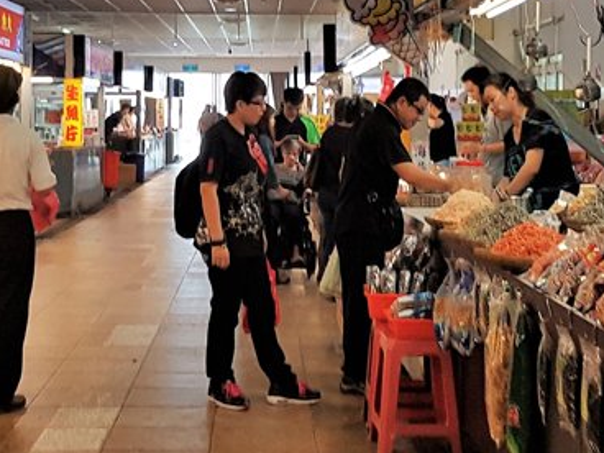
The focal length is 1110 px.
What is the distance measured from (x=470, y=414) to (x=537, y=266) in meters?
1.30

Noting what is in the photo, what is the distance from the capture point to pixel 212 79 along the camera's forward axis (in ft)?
153

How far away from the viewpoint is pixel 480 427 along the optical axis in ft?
15.4

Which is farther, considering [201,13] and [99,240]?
[201,13]

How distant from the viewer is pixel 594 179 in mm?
7251

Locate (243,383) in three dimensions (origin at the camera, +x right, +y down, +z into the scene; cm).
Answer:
(-32, 83, 600)

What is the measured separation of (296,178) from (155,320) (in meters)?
2.93

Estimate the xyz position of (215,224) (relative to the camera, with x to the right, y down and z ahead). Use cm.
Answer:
(-40, -1, 510)

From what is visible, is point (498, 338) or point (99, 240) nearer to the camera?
point (498, 338)

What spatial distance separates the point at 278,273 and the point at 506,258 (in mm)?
5770

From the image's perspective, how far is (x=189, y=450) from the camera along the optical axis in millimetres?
4742

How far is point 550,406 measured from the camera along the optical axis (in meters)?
3.48

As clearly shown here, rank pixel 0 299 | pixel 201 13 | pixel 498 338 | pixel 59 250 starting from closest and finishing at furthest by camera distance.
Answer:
1. pixel 498 338
2. pixel 0 299
3. pixel 59 250
4. pixel 201 13

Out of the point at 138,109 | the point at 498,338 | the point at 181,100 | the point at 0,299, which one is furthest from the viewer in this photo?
the point at 181,100

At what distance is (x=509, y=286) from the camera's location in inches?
150

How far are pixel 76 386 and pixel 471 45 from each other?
278cm

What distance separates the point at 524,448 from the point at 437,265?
56.0 inches

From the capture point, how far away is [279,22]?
2418 cm

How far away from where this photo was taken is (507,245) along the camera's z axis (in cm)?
409

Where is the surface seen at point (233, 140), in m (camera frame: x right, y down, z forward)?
(-0.32, -0.41, 5.24)

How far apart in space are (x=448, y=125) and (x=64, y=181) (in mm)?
6281

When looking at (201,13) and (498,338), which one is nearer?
(498,338)

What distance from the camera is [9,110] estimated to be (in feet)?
17.3
